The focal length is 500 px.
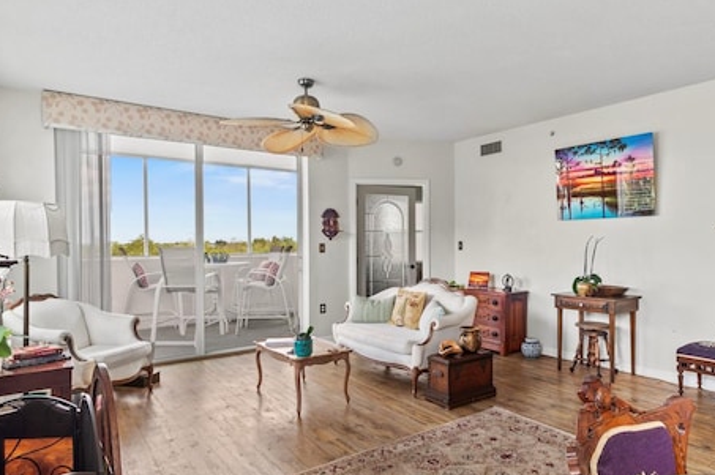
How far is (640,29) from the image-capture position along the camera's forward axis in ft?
10.3

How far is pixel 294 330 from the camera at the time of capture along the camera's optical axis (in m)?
6.77

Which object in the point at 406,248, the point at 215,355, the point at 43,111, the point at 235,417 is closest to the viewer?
the point at 235,417

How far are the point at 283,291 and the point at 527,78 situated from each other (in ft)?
15.1

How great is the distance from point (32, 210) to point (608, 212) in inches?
186

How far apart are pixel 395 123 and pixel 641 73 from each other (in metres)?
2.57

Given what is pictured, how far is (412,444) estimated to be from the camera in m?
3.06

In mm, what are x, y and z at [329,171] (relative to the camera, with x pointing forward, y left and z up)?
(6272, 334, 812)

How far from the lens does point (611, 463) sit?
3.13 ft

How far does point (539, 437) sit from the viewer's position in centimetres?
309

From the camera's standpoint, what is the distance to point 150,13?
3.12 metres

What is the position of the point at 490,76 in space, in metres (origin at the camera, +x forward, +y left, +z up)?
(4.09, -1.10, 1.32)

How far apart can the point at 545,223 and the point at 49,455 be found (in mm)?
4949

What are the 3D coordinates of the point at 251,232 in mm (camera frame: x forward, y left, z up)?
(7018, 1441, 52)

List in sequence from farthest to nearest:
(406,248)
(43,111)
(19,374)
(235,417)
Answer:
(406,248), (43,111), (235,417), (19,374)

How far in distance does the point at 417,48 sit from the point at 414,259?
352cm

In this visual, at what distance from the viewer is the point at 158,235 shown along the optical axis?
6.13 m

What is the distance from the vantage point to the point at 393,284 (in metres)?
6.62

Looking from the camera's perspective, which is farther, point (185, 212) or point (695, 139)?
point (185, 212)

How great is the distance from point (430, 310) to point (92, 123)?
3548 millimetres

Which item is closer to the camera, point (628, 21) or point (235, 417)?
point (628, 21)

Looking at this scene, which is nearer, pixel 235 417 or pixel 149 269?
pixel 235 417

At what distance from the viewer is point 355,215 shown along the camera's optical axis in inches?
253
